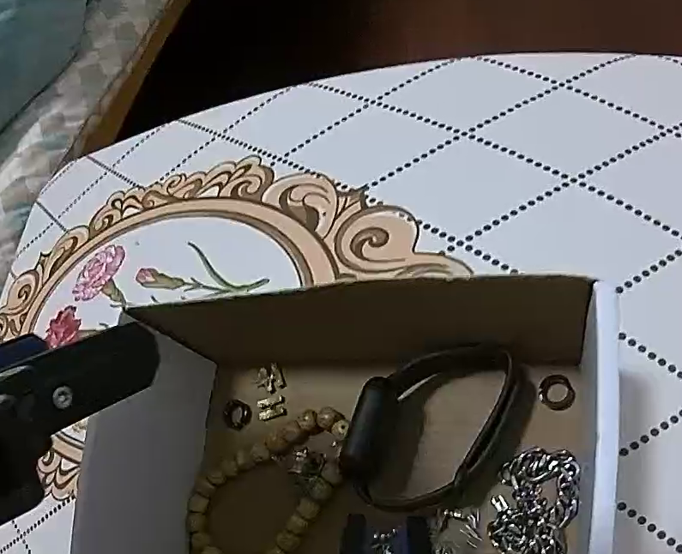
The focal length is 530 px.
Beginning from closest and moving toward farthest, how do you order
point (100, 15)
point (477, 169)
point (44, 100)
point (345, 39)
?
point (477, 169), point (44, 100), point (100, 15), point (345, 39)

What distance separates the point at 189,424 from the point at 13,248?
13.11 inches

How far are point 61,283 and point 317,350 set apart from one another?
9.29 inches

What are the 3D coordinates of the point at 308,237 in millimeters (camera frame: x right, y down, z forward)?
(-17, -21, 271)

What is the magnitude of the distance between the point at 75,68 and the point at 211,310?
1.655ft

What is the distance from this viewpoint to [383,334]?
193 millimetres

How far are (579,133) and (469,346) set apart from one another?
0.438 feet

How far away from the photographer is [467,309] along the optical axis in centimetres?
16.5

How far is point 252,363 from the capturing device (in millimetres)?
240

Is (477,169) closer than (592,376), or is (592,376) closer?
(592,376)

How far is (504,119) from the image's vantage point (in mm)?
261

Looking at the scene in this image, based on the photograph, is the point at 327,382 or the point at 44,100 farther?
the point at 44,100

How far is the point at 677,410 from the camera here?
0.168 m

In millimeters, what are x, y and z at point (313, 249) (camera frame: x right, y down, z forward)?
(-14, -14, 266)

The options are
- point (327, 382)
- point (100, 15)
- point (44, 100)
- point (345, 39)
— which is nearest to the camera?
point (327, 382)

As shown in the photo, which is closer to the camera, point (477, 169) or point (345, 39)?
point (477, 169)

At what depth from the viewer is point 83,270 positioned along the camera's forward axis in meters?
0.341

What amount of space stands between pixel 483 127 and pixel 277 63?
99.3 centimetres

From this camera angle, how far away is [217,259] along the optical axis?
0.951ft

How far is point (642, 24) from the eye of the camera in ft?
2.751

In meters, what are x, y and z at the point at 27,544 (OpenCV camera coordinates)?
(-0.204, 0.154, 0.261)

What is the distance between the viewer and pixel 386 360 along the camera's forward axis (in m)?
0.214

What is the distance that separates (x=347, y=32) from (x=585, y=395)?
1.109 m
